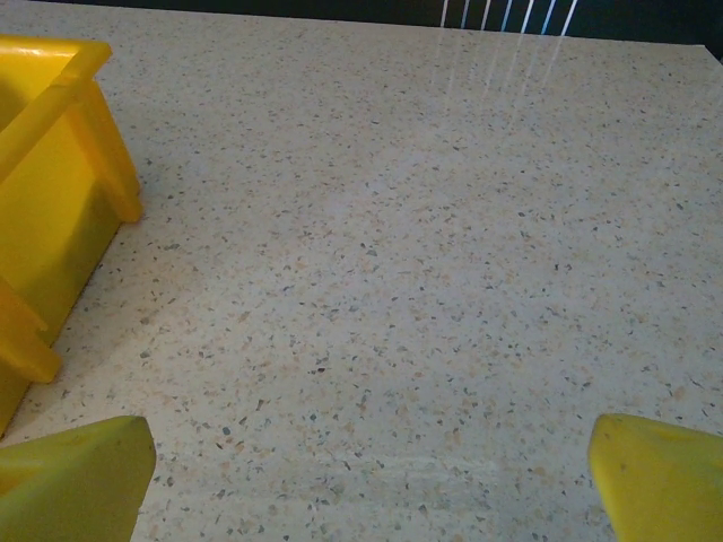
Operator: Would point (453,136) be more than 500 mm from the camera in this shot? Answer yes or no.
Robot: No
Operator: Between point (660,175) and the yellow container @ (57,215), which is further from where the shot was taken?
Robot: point (660,175)
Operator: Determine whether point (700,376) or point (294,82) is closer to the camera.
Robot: point (700,376)
